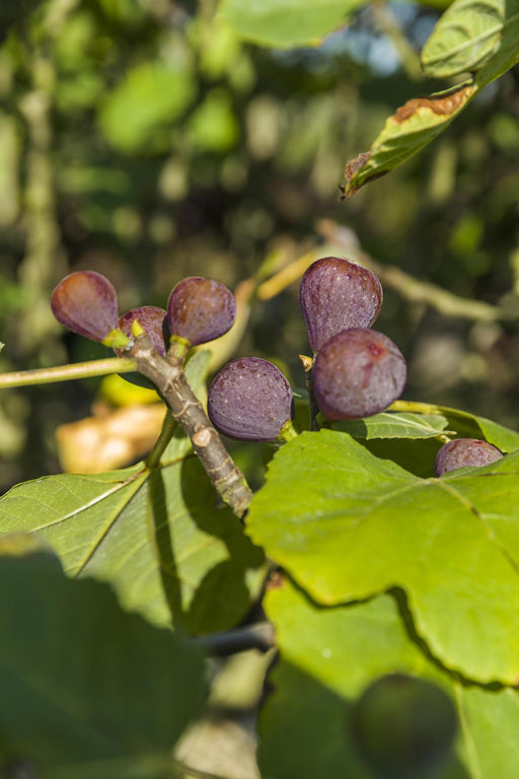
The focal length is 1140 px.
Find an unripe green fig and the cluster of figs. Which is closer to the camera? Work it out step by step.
Unripe green fig: at (403, 727), depth ≈ 38.0 cm
Cluster of figs: at (257, 381), depth ≈ 52.1 cm
Comparison: 38.0 < 52.1
Answer: unripe green fig
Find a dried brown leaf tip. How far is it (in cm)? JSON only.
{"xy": [435, 103], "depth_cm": 50.7}
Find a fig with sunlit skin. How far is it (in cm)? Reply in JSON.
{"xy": [338, 298], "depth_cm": 53.3}
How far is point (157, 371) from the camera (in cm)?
47.9
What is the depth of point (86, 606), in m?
0.414
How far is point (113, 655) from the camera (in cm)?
40.8
